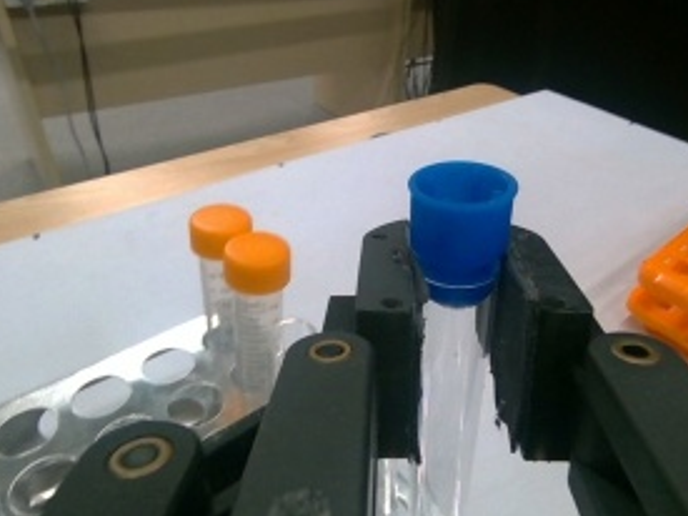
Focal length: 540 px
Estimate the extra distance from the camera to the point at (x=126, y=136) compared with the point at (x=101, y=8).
67.8 cm

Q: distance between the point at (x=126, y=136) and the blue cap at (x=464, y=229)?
220.1 cm

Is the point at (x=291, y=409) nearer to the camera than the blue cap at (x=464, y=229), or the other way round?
the point at (x=291, y=409)

